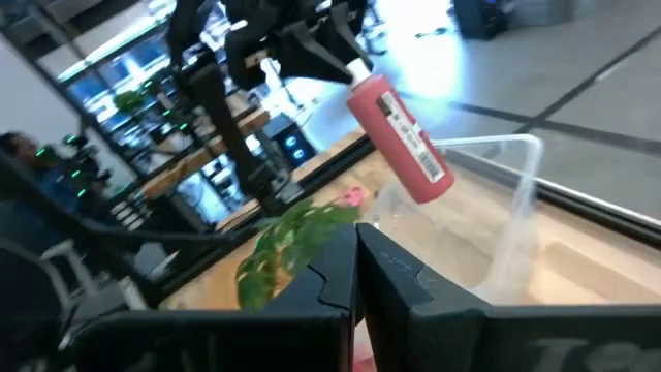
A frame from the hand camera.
Question: aligned with the maroon-pink bottle at pixel <398, 135> within 3.1 centimeters?
Answer: no

Question: How far away along the pointing direction is the white cap at pixel <356, 66> from the gripper fingertips (cm)?
Answer: 25.9 centimeters

Question: Quick check: fingertips to the maroon-pink bottle at pixel <398, 135>, along the approach axis, how far (cm)?
Answer: 23.1 centimeters

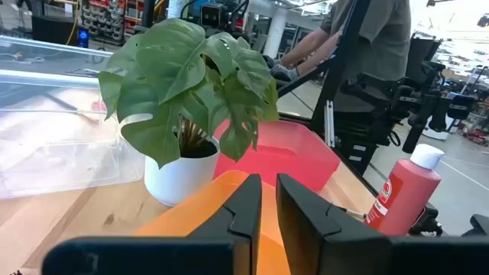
Question: How far away along the pointing direction is the white cap at pixel <426, 155> from the gripper fingertips (cm)?
Answer: 16.8 centimeters

Question: Quick check: fingertips to the maroon-pink bottle at pixel <413, 180>, along the approach axis, how far (cm)?
Answer: 16.0 centimeters

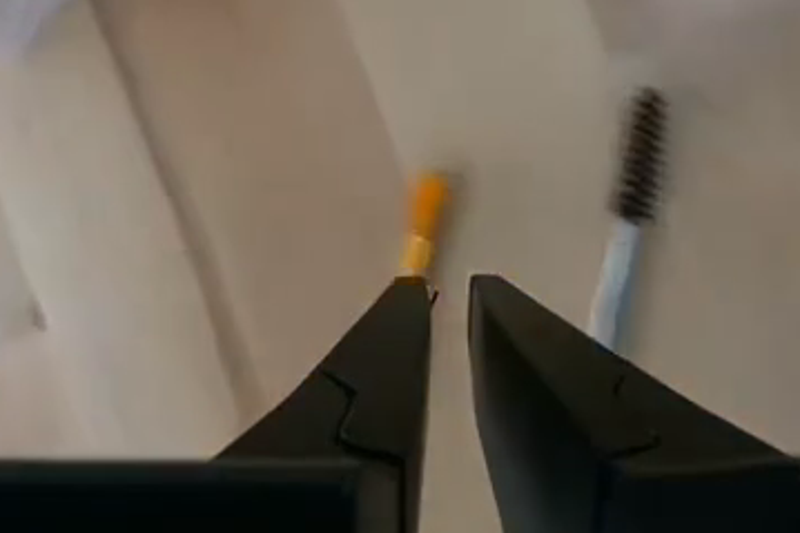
Question: How far away along the pointing direction is the thin brush at pixel <640, 168> from the gripper fingertips (cm)?
Answer: 2.9 centimeters

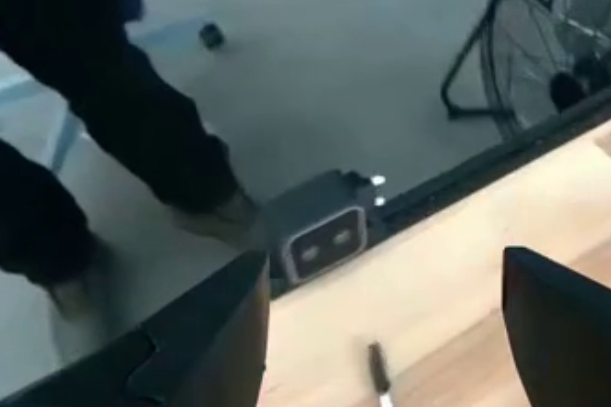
Question: How far away along the pointing direction is the thin dark-handled paintbrush at pixel <377, 365> from the gripper fingertips (cm)?
Answer: 14.9 centimeters

